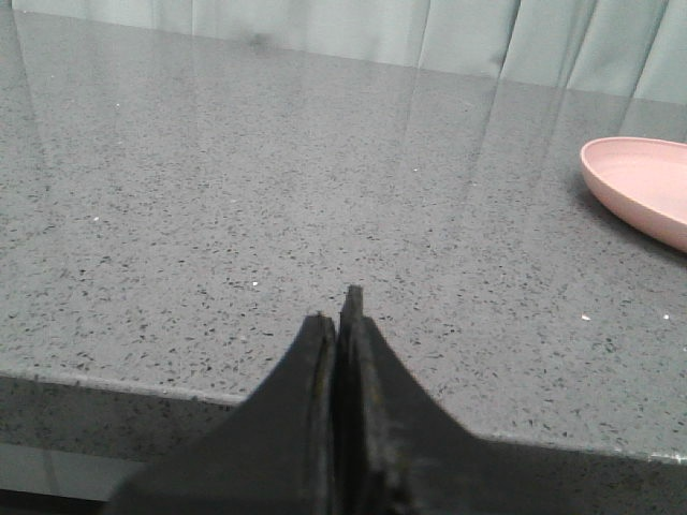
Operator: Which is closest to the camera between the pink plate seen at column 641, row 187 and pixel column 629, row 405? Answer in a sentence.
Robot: Of the pink plate seen at column 641, row 187 and pixel column 629, row 405, the lower depth value goes to pixel column 629, row 405.
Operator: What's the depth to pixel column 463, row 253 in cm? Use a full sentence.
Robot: The distance between the camera and pixel column 463, row 253 comes out to 29.4 centimeters.
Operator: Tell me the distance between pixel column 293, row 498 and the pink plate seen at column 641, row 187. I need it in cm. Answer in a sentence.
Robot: distance from pixel column 293, row 498 to the pink plate seen at column 641, row 187 is roughly 42.9 centimeters
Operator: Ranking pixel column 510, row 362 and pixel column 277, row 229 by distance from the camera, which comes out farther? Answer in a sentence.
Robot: Of the two, pixel column 510, row 362 and pixel column 277, row 229, the farther is pixel column 277, row 229.
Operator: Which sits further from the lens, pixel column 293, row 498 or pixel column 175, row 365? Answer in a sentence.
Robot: Of pixel column 175, row 365 and pixel column 293, row 498, the more distant from the viewpoint is pixel column 175, row 365.
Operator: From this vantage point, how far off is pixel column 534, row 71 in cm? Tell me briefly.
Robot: The depth of pixel column 534, row 71 is 73.9 centimeters.
